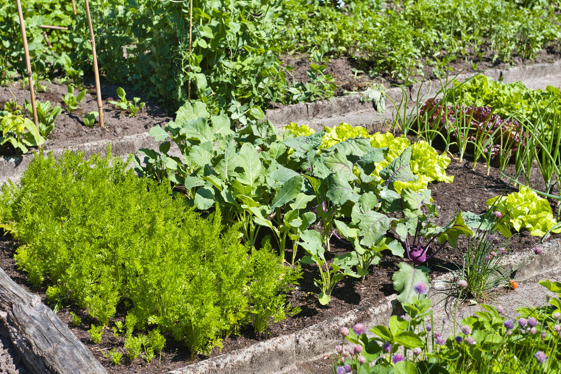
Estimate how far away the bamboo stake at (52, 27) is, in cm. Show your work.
Edge pixels: (40, 25), (68, 28)
Real span ≈ 30.2 cm
Span in pixels = √((68 − 40)² + (28 − 25)²) = 28 px
Focal length ≈ 470 px
Distance = focal length × real span / span in pixels = 470 × 30.2 / 28 = 506.9 cm
